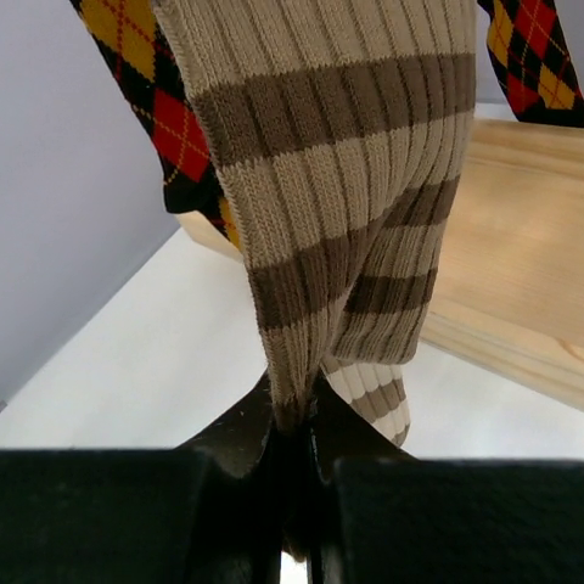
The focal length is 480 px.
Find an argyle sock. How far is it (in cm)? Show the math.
Location: (534, 72)
Edges: (496, 73), (567, 52)
Span in pixels = √((567 - 496)² + (73 - 52)²) = 74 px
Actual span ≈ 6.8 cm
Depth = focal length · actual span / span in pixels = 480 · 6.8 / 74 = 44.1 cm
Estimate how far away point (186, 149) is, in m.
0.27
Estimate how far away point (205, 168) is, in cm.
28.1
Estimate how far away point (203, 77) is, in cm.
6.7
